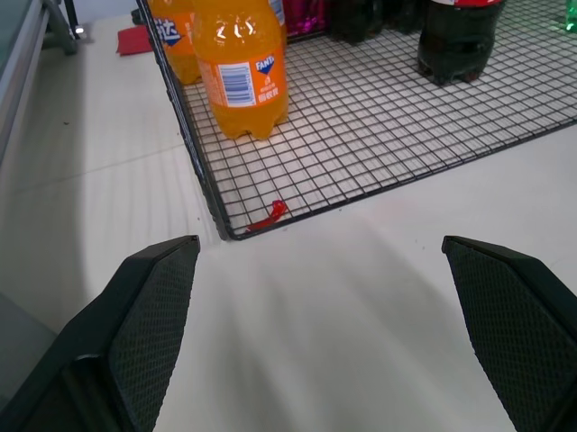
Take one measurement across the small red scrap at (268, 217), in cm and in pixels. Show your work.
Real size ≈ 2.8 cm
Opposite edges: (255, 231), (284, 202)
Apparent size = √((284 − 255)² + (231 − 202)²) = 41 px
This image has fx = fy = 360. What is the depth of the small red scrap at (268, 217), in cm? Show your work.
Depth = focal length × real size / apparent size = 360 × 2.8 / 41 = 24.6 cm
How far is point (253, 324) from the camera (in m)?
0.18
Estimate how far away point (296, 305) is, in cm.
18.4
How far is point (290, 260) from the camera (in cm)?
20.4
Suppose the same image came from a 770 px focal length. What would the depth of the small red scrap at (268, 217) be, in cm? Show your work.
Depth = focal length × real size / apparent size = 770 × 2.8 / 41 = 52.6 cm
